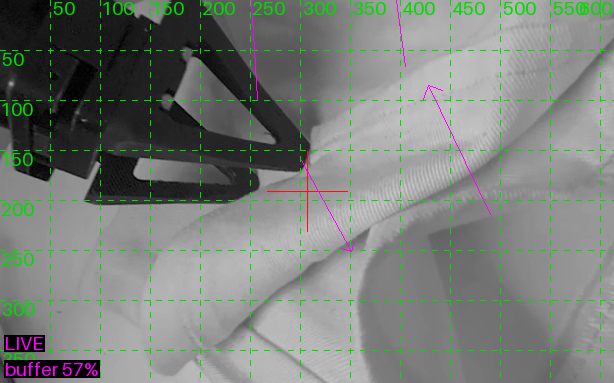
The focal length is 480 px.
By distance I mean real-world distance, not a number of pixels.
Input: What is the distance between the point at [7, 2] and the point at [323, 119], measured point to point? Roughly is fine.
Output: About 127 millimetres
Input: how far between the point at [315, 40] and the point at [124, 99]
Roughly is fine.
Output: About 123 millimetres
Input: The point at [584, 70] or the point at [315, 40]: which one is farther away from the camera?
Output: The point at [315, 40]
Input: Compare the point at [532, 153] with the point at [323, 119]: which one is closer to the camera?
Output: The point at [532, 153]
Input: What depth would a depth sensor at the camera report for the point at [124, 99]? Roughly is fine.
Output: About 217 millimetres
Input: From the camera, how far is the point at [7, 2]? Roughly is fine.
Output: About 237 millimetres
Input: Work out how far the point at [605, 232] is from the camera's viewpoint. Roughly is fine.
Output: About 134 millimetres
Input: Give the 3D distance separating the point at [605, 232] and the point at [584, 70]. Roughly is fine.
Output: About 59 millimetres
